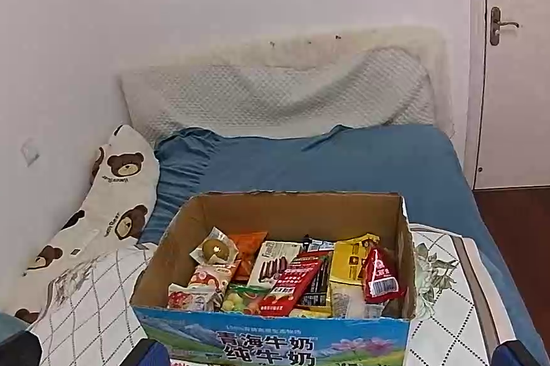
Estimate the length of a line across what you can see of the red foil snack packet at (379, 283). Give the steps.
True span ≈ 5.7 cm
Edges: (366, 259), (388, 300)
Apparent span = √((388 − 366)² + (300 − 259)²) = 47 px
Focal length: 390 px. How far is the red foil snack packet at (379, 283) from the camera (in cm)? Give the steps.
Depth = focal length × true span ÷ apparent span = 390 × 5.7 ÷ 47 = 47.3 cm
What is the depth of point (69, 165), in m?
1.28
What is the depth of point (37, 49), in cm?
102.8
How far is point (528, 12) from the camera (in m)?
1.40
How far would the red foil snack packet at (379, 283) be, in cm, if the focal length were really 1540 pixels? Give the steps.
Depth = focal length × true span ÷ apparent span = 1540 × 5.7 ÷ 47 = 186.8 cm
